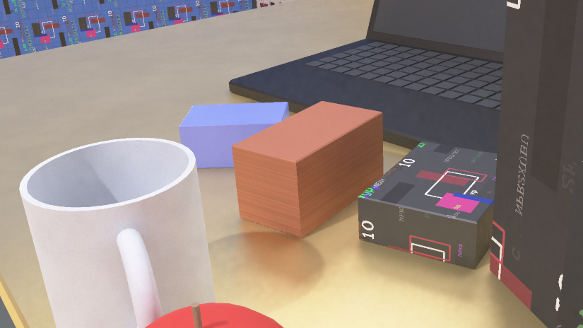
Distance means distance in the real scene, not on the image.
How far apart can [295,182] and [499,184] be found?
0.370 ft

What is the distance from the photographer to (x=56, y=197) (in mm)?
319

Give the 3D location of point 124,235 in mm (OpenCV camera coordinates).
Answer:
(-66, 28, 261)

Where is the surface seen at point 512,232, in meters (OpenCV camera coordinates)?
(0.107, 0.033, 0.319)

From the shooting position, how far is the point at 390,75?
63.4cm

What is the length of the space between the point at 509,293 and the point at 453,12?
433 mm

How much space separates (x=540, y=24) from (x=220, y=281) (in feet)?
0.671

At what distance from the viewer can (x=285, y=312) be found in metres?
0.329

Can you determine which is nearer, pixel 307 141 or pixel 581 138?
pixel 581 138

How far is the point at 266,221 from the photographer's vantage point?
15.99 inches

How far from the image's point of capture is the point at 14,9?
92.88 inches

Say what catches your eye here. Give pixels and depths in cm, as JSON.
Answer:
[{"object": "block", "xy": [226, 129], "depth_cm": 48.1}, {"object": "mug", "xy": [102, 231], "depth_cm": 26.7}, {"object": "box", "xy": [308, 166], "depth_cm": 38.2}]

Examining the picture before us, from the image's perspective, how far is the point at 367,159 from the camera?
43.4 cm

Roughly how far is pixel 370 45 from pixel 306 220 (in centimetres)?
39.8

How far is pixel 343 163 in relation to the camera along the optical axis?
1.350 feet

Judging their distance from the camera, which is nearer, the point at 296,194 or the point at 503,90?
the point at 503,90

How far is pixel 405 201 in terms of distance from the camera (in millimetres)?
365

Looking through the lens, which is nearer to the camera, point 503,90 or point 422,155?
point 503,90
